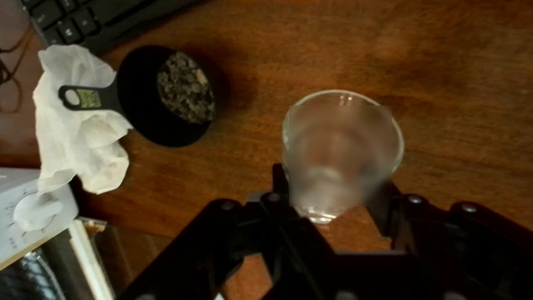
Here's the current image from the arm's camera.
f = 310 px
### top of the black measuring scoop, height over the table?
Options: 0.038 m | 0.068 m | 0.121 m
0.038 m

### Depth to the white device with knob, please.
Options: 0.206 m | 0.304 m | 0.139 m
0.304 m

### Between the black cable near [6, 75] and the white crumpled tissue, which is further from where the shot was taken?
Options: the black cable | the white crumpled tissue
the black cable

